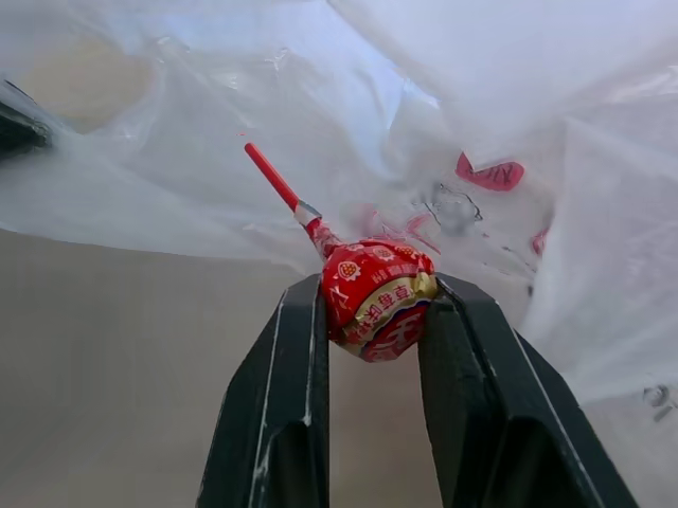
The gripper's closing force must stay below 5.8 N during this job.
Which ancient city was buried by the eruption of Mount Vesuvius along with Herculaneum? Pompeii
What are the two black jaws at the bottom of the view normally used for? Gripping and holding objects
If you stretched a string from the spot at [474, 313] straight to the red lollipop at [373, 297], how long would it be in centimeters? About 1.9 centimeters, straight-line.
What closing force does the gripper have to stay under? 5.8 N
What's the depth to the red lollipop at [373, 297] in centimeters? Around 8.0 centimeters.
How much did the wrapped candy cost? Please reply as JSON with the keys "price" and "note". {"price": null, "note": "The photo doesn't show what it cost."}
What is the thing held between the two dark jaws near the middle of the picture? It is a lollipop in a red wrapper with a red stick.
